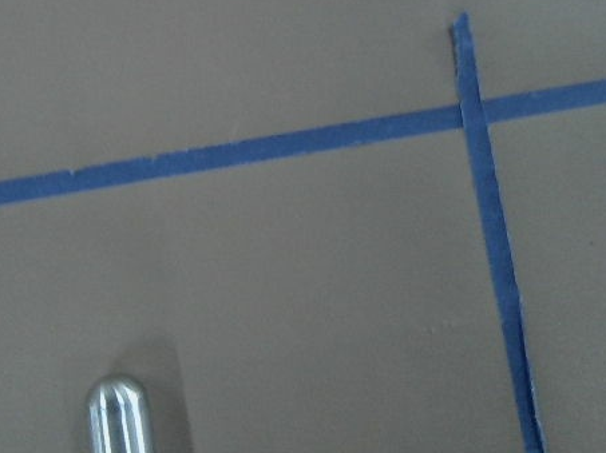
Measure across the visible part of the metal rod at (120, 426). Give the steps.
True span ≈ 2.4 cm
Edges: (90, 430), (150, 423)
Span in the image = √((150 − 90)² + (430 − 423)²) = 60 px
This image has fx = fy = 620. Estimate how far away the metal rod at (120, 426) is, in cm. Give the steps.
Depth = focal length × true span ÷ span in the image = 620 × 2.4 ÷ 60 = 24.8 cm
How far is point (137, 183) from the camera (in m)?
0.257
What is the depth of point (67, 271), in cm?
25.6
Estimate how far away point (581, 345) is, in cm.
24.9
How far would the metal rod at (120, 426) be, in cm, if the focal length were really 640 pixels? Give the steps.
Depth = focal length × true span ÷ span in the image = 640 × 2.4 ÷ 60 = 25.6 cm
